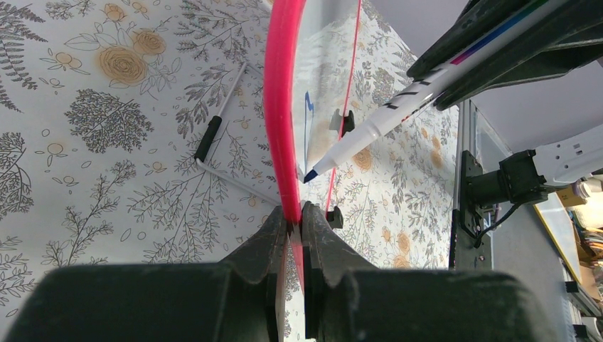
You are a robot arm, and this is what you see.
### How long is a straight line from the fingertips to the marker at <404, 105>? I need it in centimetres. A rough figure will do. Number only.
7

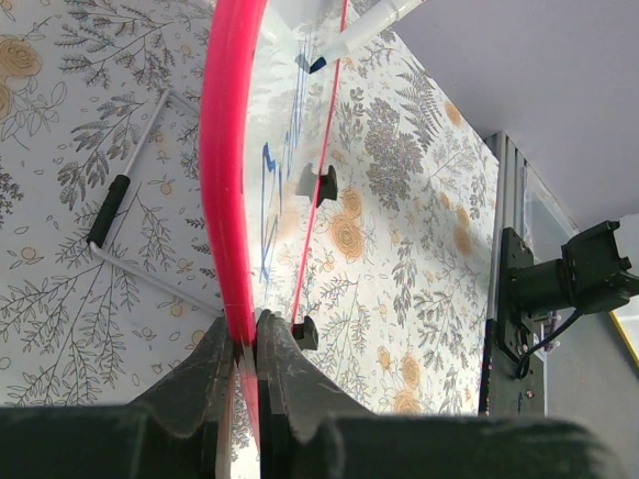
### How long is a straight line from the fingertips to the marker at <360, 33>? I need it in centimetres. A rough figure will do. Number only.
11

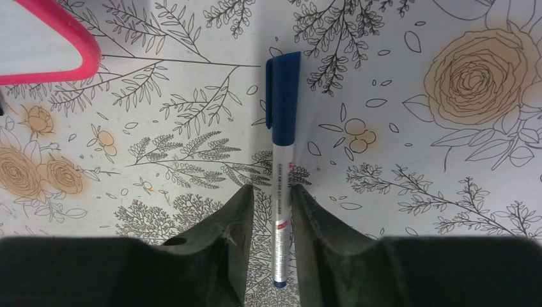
### How long is a straight line from the fingertips to the blue cap at <283, 65>? I need it in centimetres. A rough figure will do. Number only.
7

